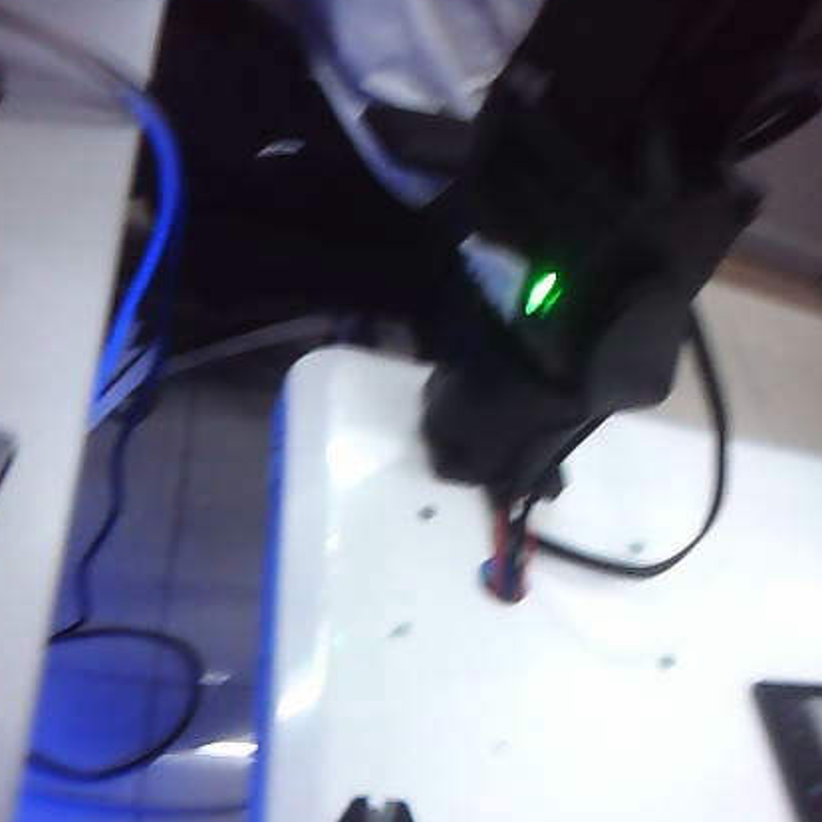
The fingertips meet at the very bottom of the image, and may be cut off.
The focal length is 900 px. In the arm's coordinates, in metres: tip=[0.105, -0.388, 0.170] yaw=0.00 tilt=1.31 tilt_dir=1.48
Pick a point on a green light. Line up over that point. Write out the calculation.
Green light: pixel (541, 290)
Spot straight below the gripper: below the picture
Error right in the picture ≈ 0.048 m
Error up in the picture ≈ 0.180 m
Picture right, in the arm's axes = (cos(yaw), sin(yaw)) = (cos(0.00), sin(0.00)) = (1.000, 0.000)
Picture up, in the arm's axes = (-sin(yaw), cos(yaw)) = (0.000, 1.000)
Move = error right × picture right + error up × picture up = 0.048 × (1.000, 0.000) + 0.180 × (0.000, 1.000) = (0.048, 0.180) m
Target = tip + move = (0.105, -0.388) + (0.048, 0.180) = (0.153, -0.208) m
Distance to move = √(0.048² + 0.180²) = 0.186 m
Already lined up (within 0.02 m)? 0.186 ≥ 0.02, so no
